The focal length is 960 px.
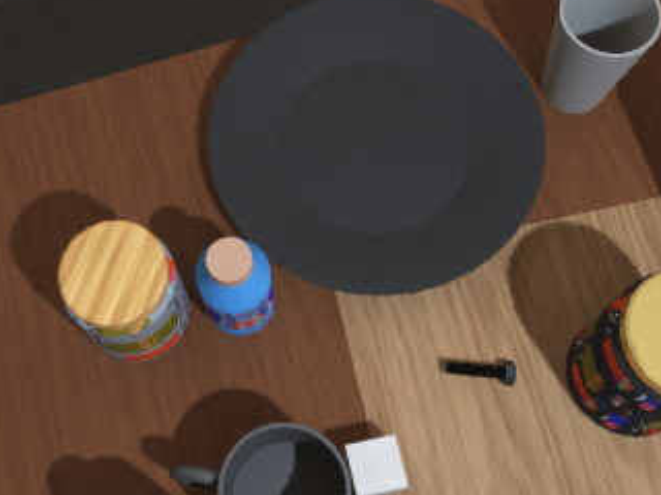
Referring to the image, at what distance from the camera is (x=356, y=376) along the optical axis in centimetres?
70.0

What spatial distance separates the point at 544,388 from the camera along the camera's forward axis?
701 mm

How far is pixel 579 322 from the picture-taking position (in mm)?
716

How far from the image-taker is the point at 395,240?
726 millimetres

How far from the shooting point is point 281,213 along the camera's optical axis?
727mm

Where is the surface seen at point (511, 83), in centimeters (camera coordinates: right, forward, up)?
(14.0, 75.5, 12.8)

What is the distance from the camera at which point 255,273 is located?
2.075ft

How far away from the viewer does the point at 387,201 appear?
0.739 metres

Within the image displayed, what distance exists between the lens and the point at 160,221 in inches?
28.90

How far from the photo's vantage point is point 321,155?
2.459ft
